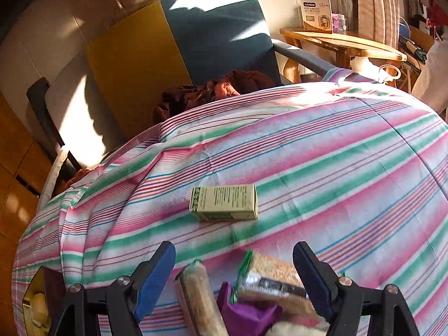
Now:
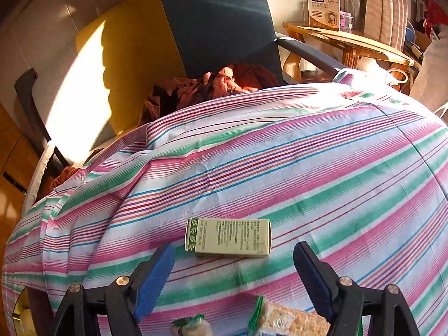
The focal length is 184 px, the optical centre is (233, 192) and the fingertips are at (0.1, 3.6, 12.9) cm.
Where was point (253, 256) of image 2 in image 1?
[243, 214]
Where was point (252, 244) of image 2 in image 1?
[241, 202]
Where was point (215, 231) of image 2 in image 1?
[212, 195]
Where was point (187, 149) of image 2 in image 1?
[193, 141]
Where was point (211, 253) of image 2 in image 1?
[209, 212]
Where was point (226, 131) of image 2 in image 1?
[224, 126]
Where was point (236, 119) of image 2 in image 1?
[232, 116]
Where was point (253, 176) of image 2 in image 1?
[246, 159]
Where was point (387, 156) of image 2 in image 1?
[366, 138]
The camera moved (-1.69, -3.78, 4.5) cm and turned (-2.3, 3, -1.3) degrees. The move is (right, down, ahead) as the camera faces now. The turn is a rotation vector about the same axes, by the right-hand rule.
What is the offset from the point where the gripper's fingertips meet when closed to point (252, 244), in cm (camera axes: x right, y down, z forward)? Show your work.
Same point in image 1: (241, 202)
Lens distortion: small
With the camera's turn undone = (241, 202) rotated by (2.3, -3, 1.3) degrees = (231, 195)
Shift in y = 195 - 244 = -49 px
Pixels from centre = 195 - 192 = 3 px
Depth = (focal length · move down - pixels from centre · move ahead) / shift = (184 · (-3.78) - 3 · 4.5) / (-49) = (-695.52 - 13.5) / (-49) = -709.02 / (-49) = 14.5 cm
Right of the camera = (x - centre x) · depth / focal length = (252 - 233) · 14.5 / 184 = 1.5 cm
Down from the camera = (y - centre y) · depth / focal length = (244 - 192) · 14.5 / 184 = 4.1 cm
From the fingertips = (right, down, depth) - fingertips = (1.5, 4.1, 14.5) - (0.1, 3.6, 12.9) = (1.4, 0.5, 1.6) cm
Between the fingers? maybe
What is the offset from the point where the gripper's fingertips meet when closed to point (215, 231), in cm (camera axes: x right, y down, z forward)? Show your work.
Same point in image 1: (212, 195)
Lens distortion: small
With the camera's turn undone = (212, 195) rotated by (2.3, -3, 1.3) degrees = (202, 187)
Shift in y = 187 - 231 = -44 px
Pixels from centre = 187 - 192 = -5 px
Depth = (focal length · move down - pixels from centre · move ahead) / shift = (184 · (-3.78) - (-5) · 4.5) / (-44) = (-695.52 - (-22.5)) / (-44) = -673.02 / (-44) = 15.3 cm
Right of the camera = (x - centre x) · depth / focal length = (215 - 233) · 15.3 / 184 = -1.5 cm
Down from the camera = (y - centre y) · depth / focal length = (231 - 192) · 15.3 / 184 = 3.2 cm
From the fingertips = (right, down, depth) - fingertips = (-1.5, 3.2, 15.3) - (0.1, 3.6, 12.9) = (-1.6, -0.4, 2.4) cm
Between the fingers? no
